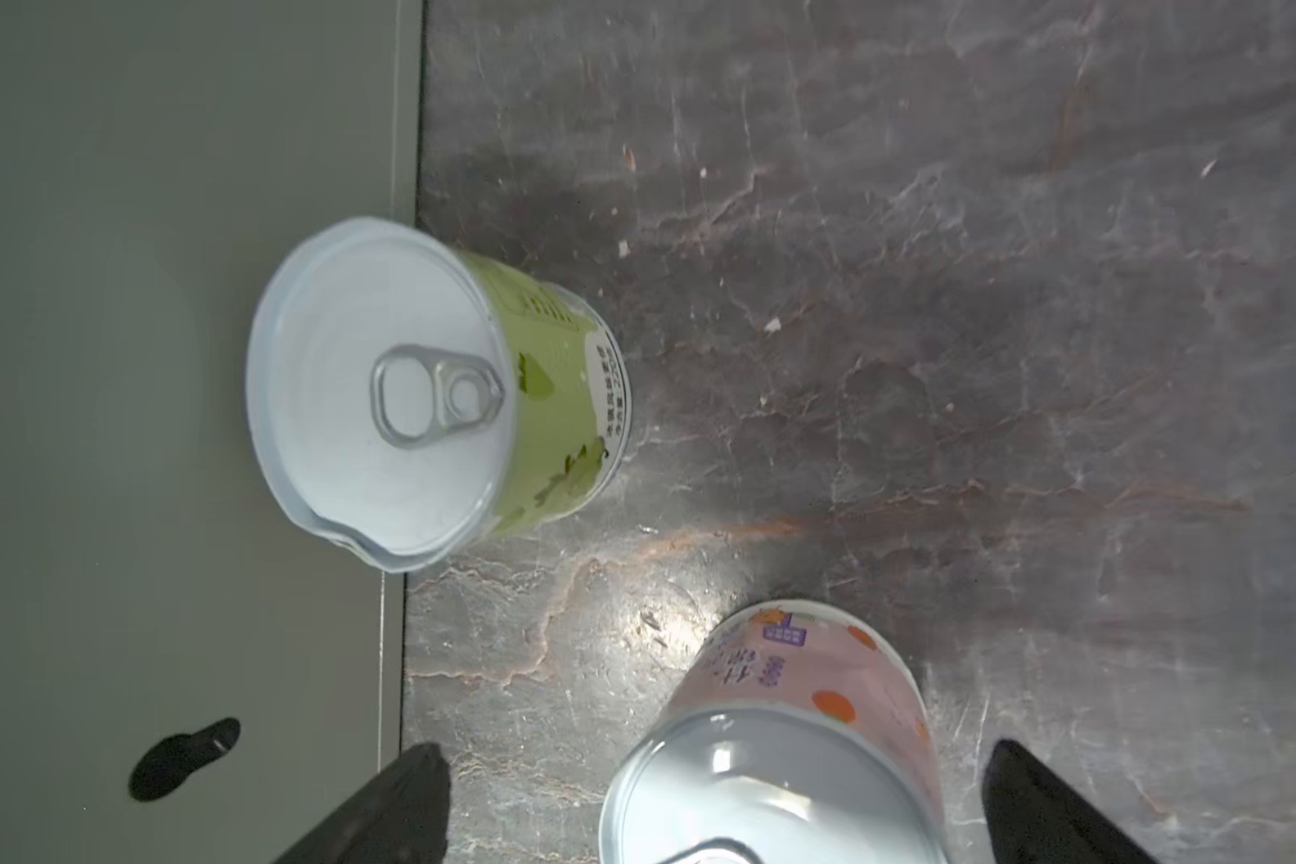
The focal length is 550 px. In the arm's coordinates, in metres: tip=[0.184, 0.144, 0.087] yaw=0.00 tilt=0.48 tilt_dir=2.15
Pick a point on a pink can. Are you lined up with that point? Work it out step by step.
Pink can: pixel (794, 815)
Going straight down, the gripper lands at: (733, 730)
Gap right in the picture ≈ 0.013 m
Gap up in the picture ≈ -0.015 m
Picture right, in the arm's axes = (cos(yaw), sin(yaw)) = (cos(0.00), sin(0.00)) = (1.000, 0.000)
Picture up, in the arm's axes = (-sin(yaw), cos(yaw)) = (0.000, 1.000)
Move = gap right × picture right + gap up × picture up = 0.013 × (1.000, 0.000) + (-0.015) × (0.000, 1.000) = (0.013, -0.015) m
Goal = tip + move = (0.184, 0.144) + (0.013, -0.015) = (0.197, 0.129) m
Distance to move = √(0.013² + (-0.015)²) = 0.01985 m
Lined up (within 0.02 m)? 0.01985 < 0.02, so yes
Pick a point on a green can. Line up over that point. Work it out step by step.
Green can: pixel (387, 391)
Going straight down, the gripper lands at: (733, 730)
Gap right in the picture ≈ -0.081 m
Gap up in the picture ≈ 0.064 m
Picture right, in the arm's axes = (cos(yaw), sin(yaw)) = (cos(0.00), sin(0.00)) = (1.000, 0.000)
Picture up, in the arm's axes = (-sin(yaw), cos(yaw)) = (0.000, 1.000)
Move = gap right × picture right + gap up × picture up = -0.081 × (1.000, 0.000) + 0.064 × (0.000, 1.000) = (-0.081, 0.064) m
Goal = tip + move = (0.184, 0.144) + (-0.081, 0.064) = (0.103, 0.208) m
Distance to move = √((-0.081)² + 0.064²) = 0.103 m
Lined up before moving (within 0.02 m)? 0.103 ≥ 0.02, so no
